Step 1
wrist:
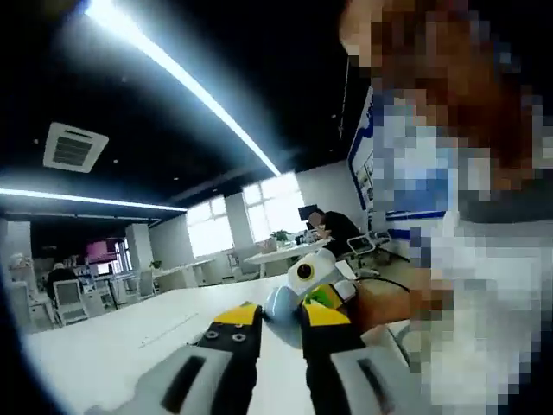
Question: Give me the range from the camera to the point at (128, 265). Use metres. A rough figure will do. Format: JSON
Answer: {"value_m": 4.7}

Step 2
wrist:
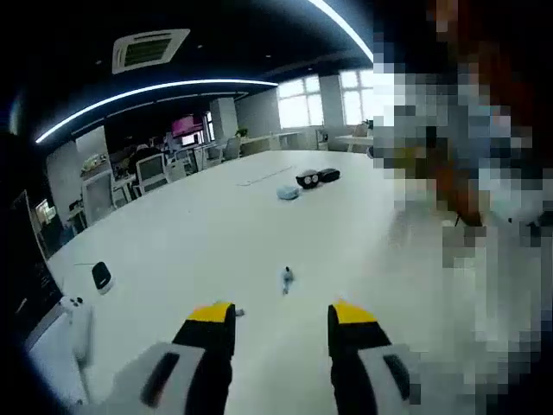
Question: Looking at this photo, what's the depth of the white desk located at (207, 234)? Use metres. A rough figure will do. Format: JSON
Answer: {"value_m": 0.4}

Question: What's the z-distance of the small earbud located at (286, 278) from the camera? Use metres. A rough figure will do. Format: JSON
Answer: {"value_m": 0.2}

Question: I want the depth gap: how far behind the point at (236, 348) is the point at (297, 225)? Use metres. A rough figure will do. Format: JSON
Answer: {"value_m": 0.2}

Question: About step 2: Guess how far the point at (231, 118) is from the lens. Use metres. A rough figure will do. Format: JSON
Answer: {"value_m": 5.9}

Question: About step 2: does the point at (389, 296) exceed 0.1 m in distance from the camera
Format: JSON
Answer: {"value": true}

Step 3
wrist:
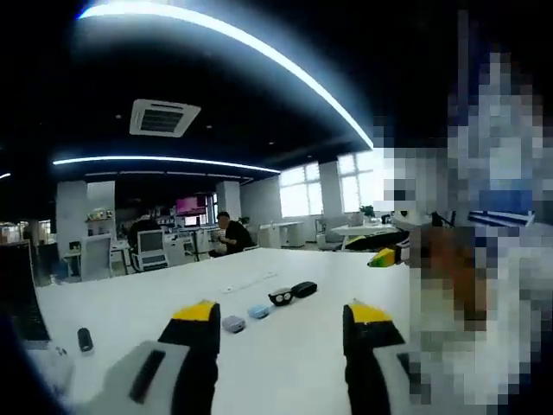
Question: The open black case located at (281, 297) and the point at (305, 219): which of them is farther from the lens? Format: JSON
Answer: {"value": "point at (305, 219)"}

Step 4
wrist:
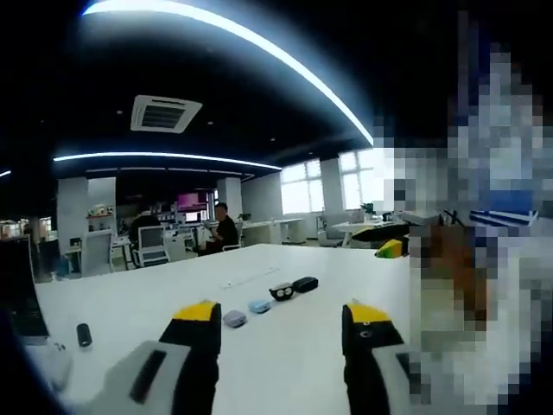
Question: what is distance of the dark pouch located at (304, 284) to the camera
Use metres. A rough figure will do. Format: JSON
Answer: {"value_m": 0.5}

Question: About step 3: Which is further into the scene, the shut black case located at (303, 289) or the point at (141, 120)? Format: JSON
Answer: {"value": "point at (141, 120)"}

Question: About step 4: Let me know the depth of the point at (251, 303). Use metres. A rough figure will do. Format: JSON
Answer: {"value_m": 0.4}

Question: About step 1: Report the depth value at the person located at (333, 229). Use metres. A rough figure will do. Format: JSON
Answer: {"value_m": 2.4}

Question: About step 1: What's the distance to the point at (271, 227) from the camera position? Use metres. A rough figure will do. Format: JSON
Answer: {"value_m": 5.2}

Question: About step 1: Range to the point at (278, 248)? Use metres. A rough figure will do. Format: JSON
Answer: {"value_m": 3.0}

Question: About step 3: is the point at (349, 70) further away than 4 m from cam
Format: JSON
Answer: {"value": false}

